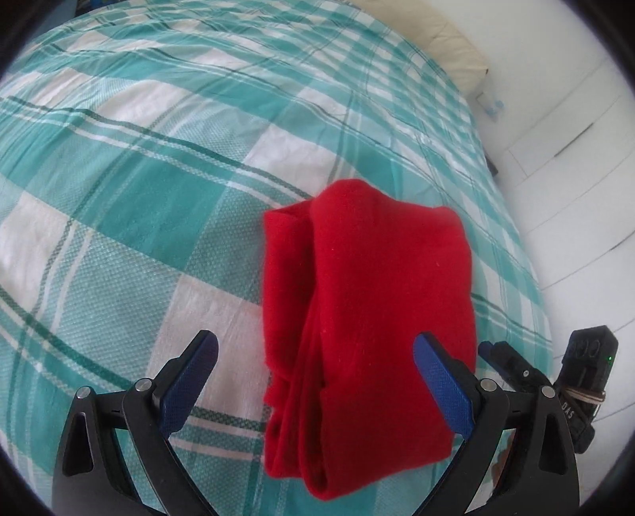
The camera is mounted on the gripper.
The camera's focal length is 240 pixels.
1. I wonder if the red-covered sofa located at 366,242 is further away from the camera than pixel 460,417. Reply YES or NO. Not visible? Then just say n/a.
n/a
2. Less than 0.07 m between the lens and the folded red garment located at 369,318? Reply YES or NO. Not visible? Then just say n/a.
NO
